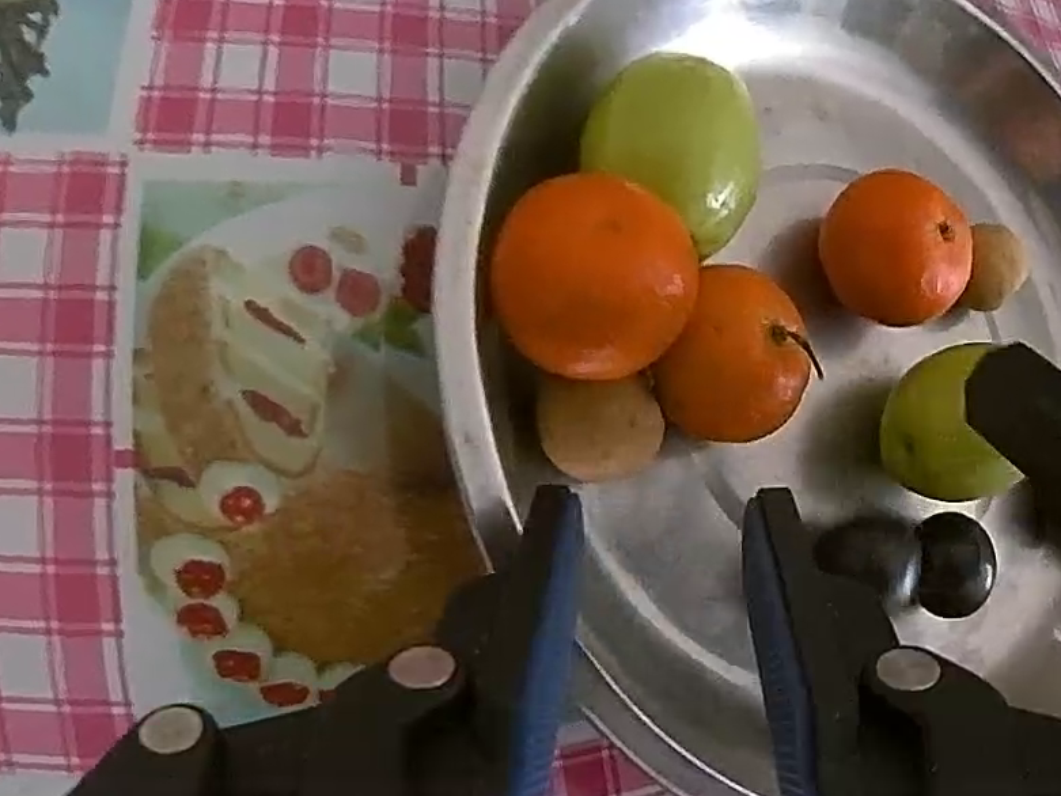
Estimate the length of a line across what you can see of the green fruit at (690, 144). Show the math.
Real size ≈ 3.8 cm
Endpoints: (610, 85), (755, 193)
Apparent size = sqrt((755 - 610)^2 + (193 - 85)^2) = 181 px
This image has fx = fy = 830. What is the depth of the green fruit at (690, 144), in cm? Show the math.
Distance = focal length * real size / apparent size = 830 * 3.8 / 181 = 17.4 cm
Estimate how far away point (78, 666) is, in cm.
11.3
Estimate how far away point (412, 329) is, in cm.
16.4
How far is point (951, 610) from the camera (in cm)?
18.4
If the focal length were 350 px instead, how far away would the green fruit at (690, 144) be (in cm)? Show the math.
Distance = focal length * real size / apparent size = 350 * 3.8 / 181 = 7.3 cm
